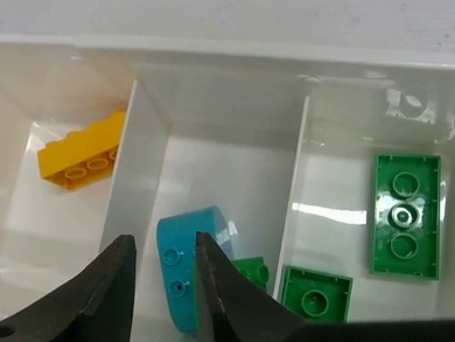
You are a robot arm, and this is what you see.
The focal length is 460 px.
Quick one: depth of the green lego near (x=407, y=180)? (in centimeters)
The green lego near (x=407, y=180) sits about 23.9 centimeters away.
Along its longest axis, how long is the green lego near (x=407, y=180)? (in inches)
I make the green lego near (x=407, y=180) about 2.4 inches.
